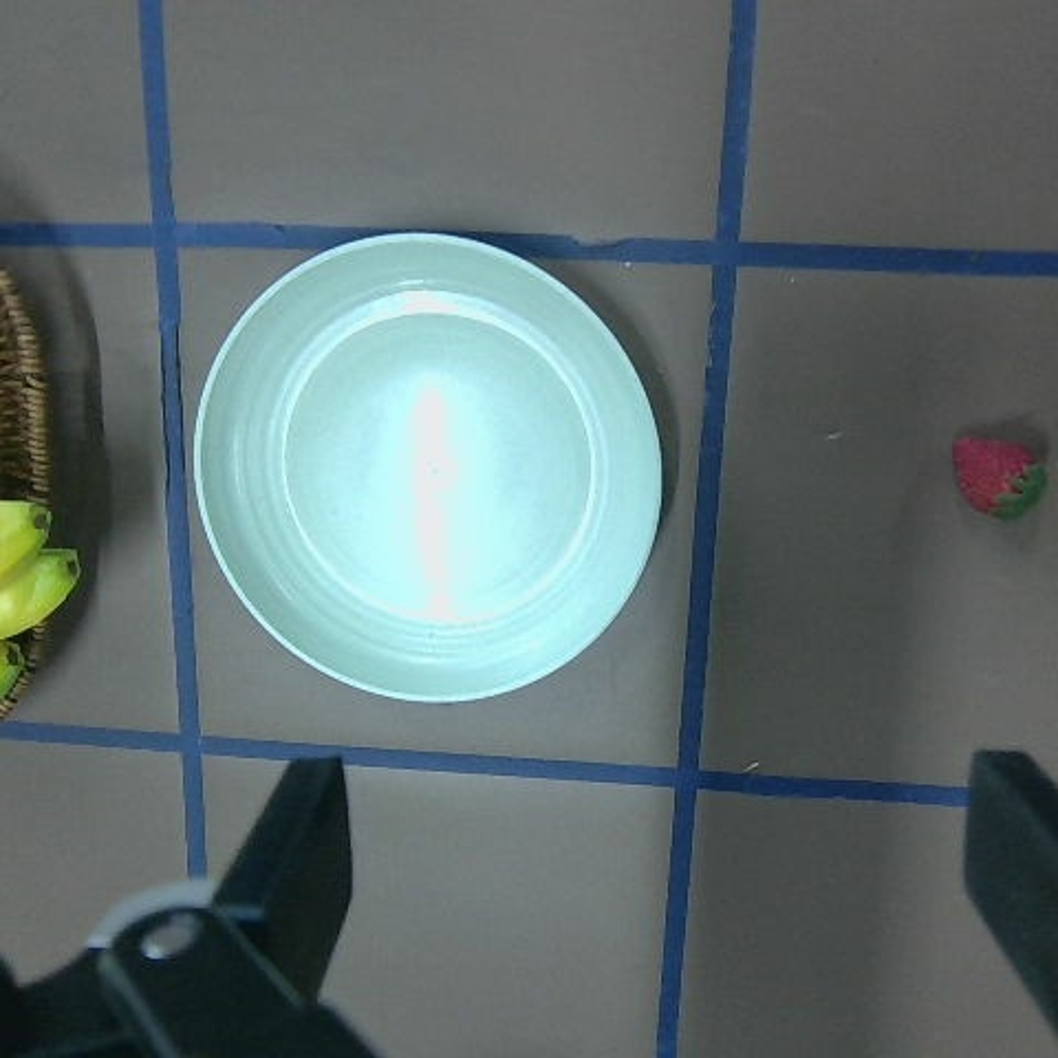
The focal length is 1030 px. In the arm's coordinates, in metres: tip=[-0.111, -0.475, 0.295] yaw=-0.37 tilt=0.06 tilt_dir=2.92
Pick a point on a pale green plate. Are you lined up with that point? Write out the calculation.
Pale green plate: pixel (424, 450)
Where the gripper would land: (661, 476)
Gap right in the picture ≈ -0.102 m
Gap up in the picture ≈ 0.011 m
Picture right, in the arm's axes = (cos(yaw), sin(yaw)) = (cos(-0.37), sin(-0.37)) = (0.932, -0.362)
Picture up, in the arm's axes = (-sin(yaw), cos(yaw)) = (0.362, 0.932)
Move = gap right × picture right + gap up × picture up = -0.102 × (0.932, -0.362) + 0.011 × (0.362, 0.932) = (-0.091, 0.047) m
Target = tip + move = (-0.111, -0.475) + (-0.091, 0.047) = (-0.202, -0.428) m
Length of the move = √((-0.091)² + 0.047²) = 0.102 m
Lined up (within 0.02 m)? 0.102 ≥ 0.02, so no
